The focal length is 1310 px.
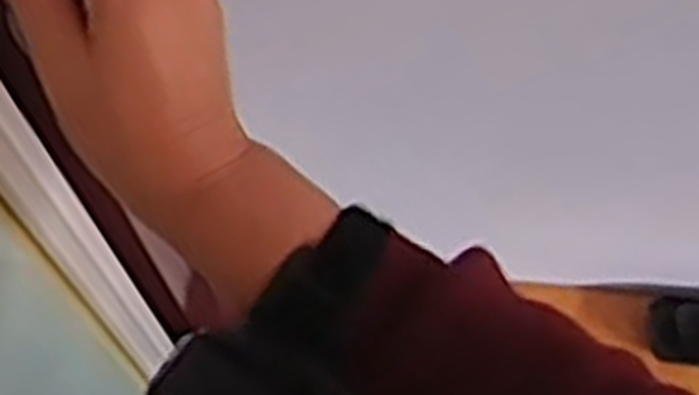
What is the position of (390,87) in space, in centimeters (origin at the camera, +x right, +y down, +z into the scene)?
(2.8, -7.7, 90.7)

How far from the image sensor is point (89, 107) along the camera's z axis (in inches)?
18.64

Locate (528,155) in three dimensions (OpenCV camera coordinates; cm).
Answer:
(12.7, -3.0, 92.7)

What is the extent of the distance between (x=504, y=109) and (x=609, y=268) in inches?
7.21

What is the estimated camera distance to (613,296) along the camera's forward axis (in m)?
1.016

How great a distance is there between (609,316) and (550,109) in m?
0.211

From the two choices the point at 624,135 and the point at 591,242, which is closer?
the point at 624,135

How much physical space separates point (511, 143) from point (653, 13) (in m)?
0.164

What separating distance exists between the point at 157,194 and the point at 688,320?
2.101 feet

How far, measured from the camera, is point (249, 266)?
1.553 feet

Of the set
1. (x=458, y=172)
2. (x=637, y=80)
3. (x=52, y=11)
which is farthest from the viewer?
(x=458, y=172)

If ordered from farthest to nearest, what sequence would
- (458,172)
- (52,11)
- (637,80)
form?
(458,172) > (637,80) > (52,11)

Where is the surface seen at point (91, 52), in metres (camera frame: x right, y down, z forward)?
(-0.093, -0.052, 0.469)

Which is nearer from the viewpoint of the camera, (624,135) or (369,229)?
(369,229)

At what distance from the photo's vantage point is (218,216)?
1.554 feet

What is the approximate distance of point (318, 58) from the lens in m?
0.902

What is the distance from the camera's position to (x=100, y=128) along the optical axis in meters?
0.475

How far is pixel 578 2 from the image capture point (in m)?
0.805

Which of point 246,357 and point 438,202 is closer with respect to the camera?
point 246,357

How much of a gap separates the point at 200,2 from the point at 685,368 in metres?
0.620

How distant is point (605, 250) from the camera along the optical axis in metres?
0.990

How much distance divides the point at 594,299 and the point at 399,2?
1.012 feet

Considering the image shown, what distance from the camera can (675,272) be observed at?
997 millimetres
